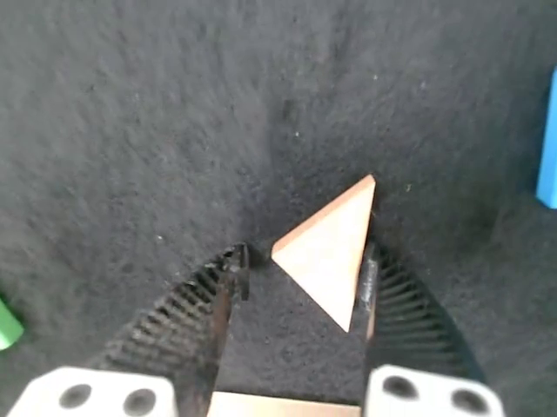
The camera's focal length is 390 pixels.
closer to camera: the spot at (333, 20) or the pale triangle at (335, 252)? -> The spot at (333, 20)
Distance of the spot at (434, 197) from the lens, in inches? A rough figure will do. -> About 4 in
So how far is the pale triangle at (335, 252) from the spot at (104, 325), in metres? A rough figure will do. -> About 0.09 m
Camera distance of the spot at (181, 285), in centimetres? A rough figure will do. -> About 10 cm
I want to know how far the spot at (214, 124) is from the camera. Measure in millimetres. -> About 108 mm
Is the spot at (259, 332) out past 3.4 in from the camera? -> Yes
